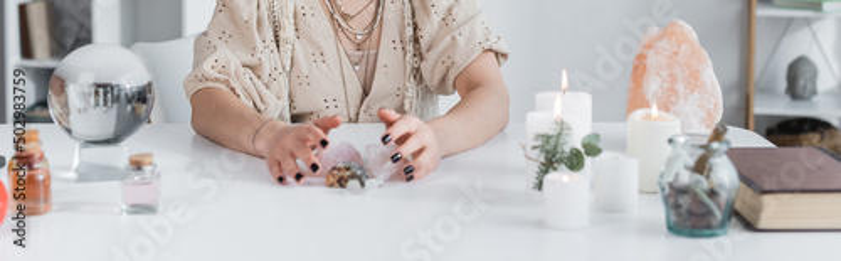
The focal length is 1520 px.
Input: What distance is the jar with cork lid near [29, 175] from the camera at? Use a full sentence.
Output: From where the picture was taken, the jar with cork lid near [29, 175] is about 74.6 in away.
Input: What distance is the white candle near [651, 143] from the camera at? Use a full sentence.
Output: From where the picture was taken, the white candle near [651, 143] is about 78.3 in away.
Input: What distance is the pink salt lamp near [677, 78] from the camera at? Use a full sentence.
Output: From where the picture was taken, the pink salt lamp near [677, 78] is about 88.4 in away.
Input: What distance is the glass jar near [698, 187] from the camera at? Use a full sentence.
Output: From where the picture was taken, the glass jar near [698, 187] is about 69.5 in away.
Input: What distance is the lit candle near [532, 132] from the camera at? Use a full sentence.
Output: From where the picture was taken, the lit candle near [532, 132] is about 78.2 in away.
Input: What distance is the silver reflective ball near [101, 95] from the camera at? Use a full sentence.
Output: From where the picture was taken, the silver reflective ball near [101, 95] is about 81.2 in away.
